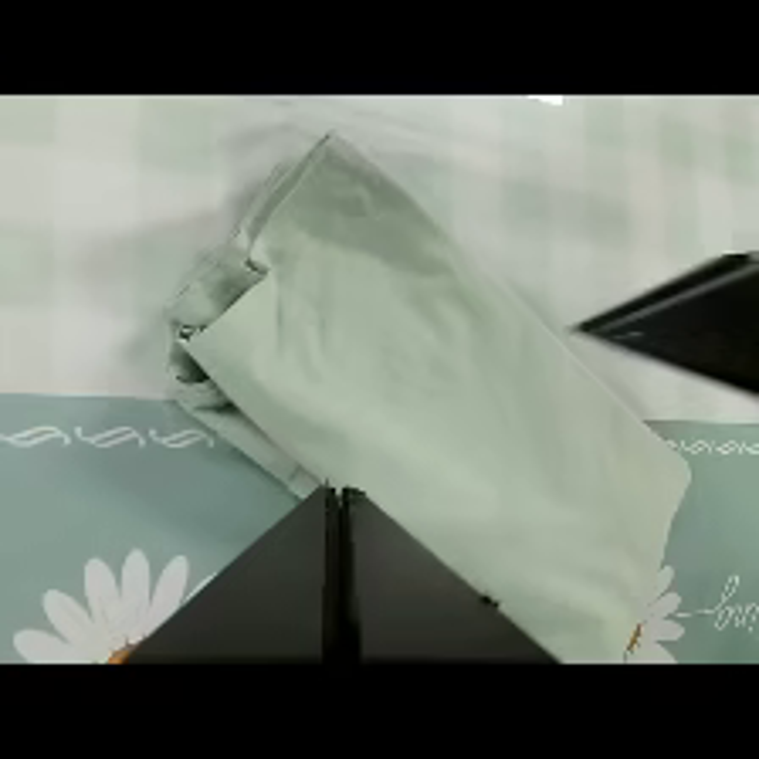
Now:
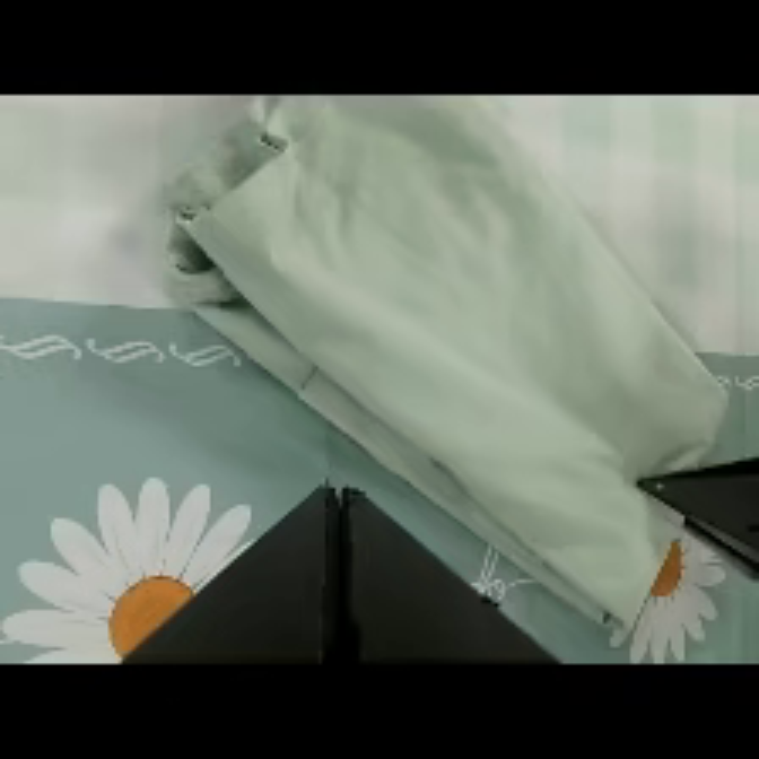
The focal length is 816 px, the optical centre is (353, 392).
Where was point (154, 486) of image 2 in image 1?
[136, 558]
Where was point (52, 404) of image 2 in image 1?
[44, 488]
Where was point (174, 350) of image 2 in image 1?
[154, 435]
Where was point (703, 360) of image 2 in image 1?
[651, 427]
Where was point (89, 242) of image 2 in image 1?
[77, 344]
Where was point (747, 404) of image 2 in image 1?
[696, 471]
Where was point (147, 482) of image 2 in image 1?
[130, 555]
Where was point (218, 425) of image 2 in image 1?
[194, 502]
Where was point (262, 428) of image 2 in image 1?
[235, 503]
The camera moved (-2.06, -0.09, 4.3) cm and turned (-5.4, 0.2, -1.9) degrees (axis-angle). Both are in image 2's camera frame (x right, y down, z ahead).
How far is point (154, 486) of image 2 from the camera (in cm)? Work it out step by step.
Same point in image 1: (136, 558)
Lens distortion: small
Corrected for the turn = (136, 558) rotated by (5.4, -0.2, 1.9) degrees = (132, 472)
Parallax in x = 132 − 154 = -22 px
Pixels from centre = 132 − 353 = -221 px
Depth = (focal length × move right − pixels from centre × move ahead) / parallax = (816 × (-2.06) − (-221) × 4.3) / (-22) = (-1680.96 − (-950.3)) / (-22) = -730.66 / (-22) = 33.2 cm
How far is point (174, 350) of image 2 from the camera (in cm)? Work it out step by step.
Same point in image 1: (154, 435)
Lens distortion: small
Corrected for the turn = (154, 435) rotated by (5.4, -0.2, 1.9) degrees = (151, 351)
Parallax in x = 151 − 174 = -23 px
Pixels from centre = 151 − 353 = -202 px
Depth = (focal length × move right − pixels from centre × move ahead) / parallax = (816 × (-2.06) − (-202) × 4.3) / (-23) = (-1680.96 − (-868.6)) / (-23) = -812.36 / (-23) = 35.3 cm
